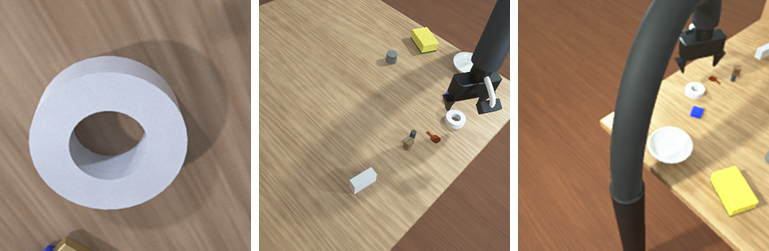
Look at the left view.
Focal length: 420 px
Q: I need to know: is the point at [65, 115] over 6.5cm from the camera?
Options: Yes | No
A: Yes
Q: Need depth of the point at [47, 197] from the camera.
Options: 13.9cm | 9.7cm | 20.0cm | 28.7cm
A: 20.0cm
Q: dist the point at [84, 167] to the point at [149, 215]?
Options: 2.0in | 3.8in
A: 2.0in
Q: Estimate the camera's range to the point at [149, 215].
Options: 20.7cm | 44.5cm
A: 20.7cm
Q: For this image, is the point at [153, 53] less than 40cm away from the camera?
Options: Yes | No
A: Yes
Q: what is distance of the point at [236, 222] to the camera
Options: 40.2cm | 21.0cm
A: 21.0cm
